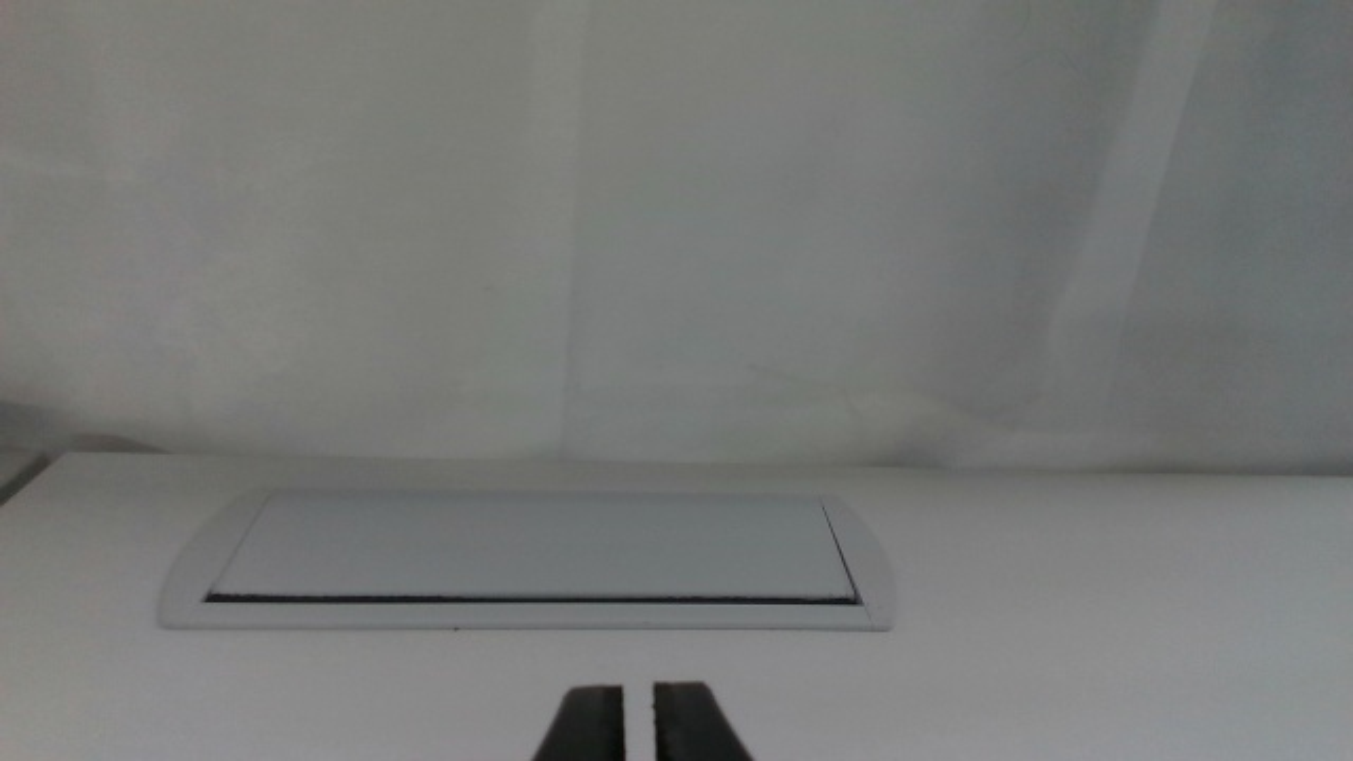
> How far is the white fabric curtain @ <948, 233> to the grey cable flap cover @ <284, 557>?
39.6 centimetres
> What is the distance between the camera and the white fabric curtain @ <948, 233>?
54.7 centimetres
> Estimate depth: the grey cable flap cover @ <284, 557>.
47.9 centimetres
